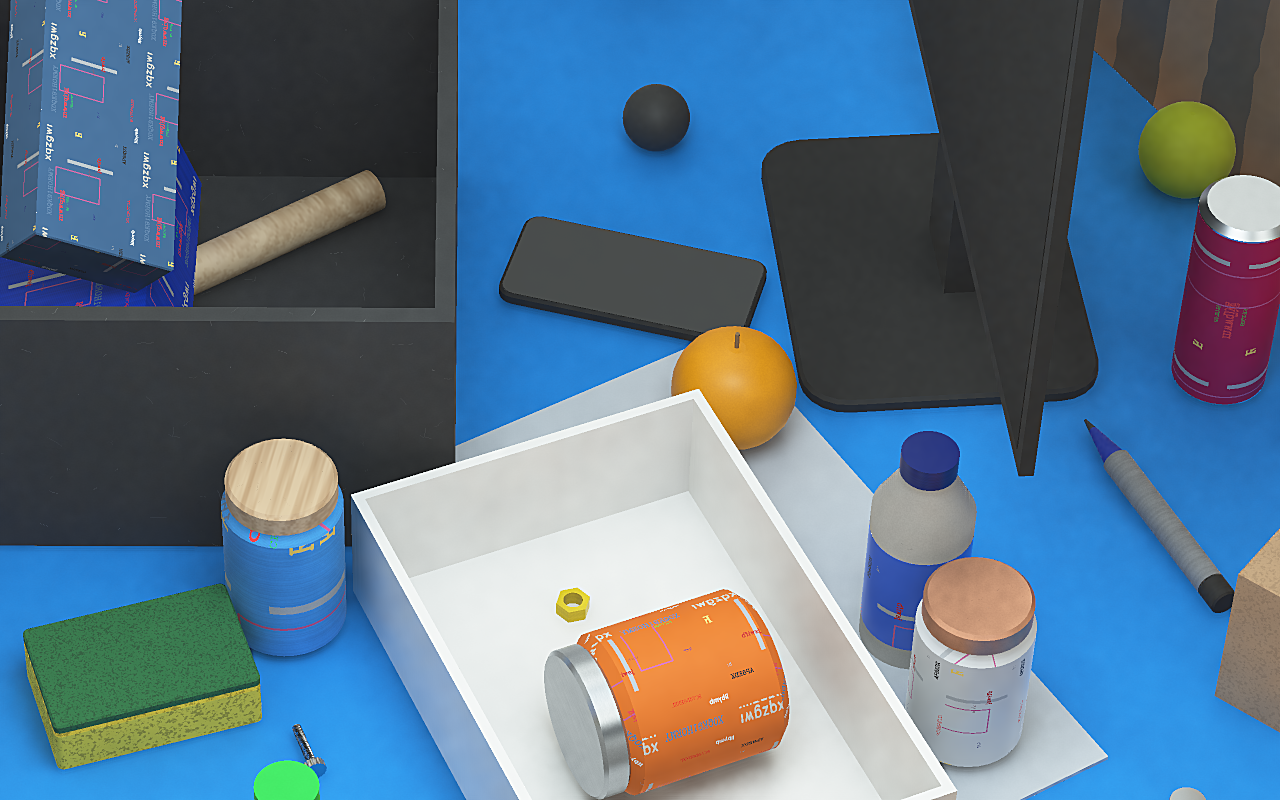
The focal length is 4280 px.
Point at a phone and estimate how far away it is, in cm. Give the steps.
Position in the image: (630, 280)
Opposite edges: (511, 257), (756, 307)
Span in pixels = sqrt((756 - 511)^2 + (307 - 257)^2) = 250 px
True span: about 14.5 cm
Distance from the camera = focal length * true span / span in pixels = 4280 * 14.5 / 250 = 248.2 cm
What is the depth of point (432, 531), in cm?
226.5
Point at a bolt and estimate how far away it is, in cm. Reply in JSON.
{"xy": [308, 753], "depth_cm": 219.3}
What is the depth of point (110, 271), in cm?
227.6
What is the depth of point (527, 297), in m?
2.428
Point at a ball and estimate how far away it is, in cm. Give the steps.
Position in the image: (1186, 149)
Opposite edges: (1146, 176), (1225, 120)
Span in pixels = sqrt((1225 - 1146)^2 + (176 - 120)^2) = 97 px
True span: about 5.6 cm
Distance from the camera = focal length * true span / span in pixels = 4280 * 5.6 / 97 = 247.1 cm
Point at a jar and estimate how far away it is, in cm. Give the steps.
Position in the image: (972, 660)
Opposite edges: (955, 765), (985, 558)
Span in pixels = sqrt((985 - 955)^2 + (765 - 558)^2) = 209 px
True span: about 11.2 cm
Distance from the camera = focal length * true span / span in pixels = 4280 * 11.2 / 209 = 229.4 cm
